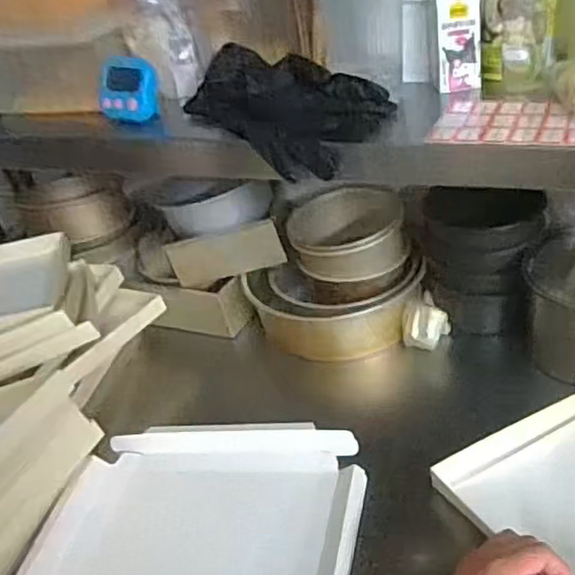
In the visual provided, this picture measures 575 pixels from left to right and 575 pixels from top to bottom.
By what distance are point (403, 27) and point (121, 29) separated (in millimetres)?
319

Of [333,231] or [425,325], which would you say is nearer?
[425,325]

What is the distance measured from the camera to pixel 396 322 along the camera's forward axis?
2.843ft

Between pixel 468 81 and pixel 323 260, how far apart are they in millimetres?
320

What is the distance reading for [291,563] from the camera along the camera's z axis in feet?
2.020

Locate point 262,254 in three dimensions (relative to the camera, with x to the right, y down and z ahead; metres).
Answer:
(-0.026, -0.037, 0.942)

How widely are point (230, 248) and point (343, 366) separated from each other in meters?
0.226

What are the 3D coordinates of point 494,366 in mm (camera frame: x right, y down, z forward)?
(299, 113, 869)

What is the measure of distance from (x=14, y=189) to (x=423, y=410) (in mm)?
754

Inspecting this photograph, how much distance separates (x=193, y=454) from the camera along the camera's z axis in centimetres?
76.9

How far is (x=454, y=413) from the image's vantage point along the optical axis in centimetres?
88.6

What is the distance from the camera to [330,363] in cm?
90.2

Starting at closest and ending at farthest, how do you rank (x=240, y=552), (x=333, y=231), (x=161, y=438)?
1. (x=240, y=552)
2. (x=161, y=438)
3. (x=333, y=231)

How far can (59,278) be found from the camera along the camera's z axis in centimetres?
96.6

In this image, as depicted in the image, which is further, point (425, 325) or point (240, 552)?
point (425, 325)

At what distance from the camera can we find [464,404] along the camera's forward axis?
2.891 ft

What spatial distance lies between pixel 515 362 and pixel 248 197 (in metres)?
0.429

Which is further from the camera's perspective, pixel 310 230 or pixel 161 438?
pixel 310 230

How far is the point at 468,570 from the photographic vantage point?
0.452m

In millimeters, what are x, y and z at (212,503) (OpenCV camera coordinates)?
(-81, 243, 699)

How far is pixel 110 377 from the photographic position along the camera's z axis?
0.915 m

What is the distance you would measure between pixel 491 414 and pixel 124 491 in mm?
501

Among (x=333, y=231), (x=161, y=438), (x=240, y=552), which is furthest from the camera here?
(x=333, y=231)
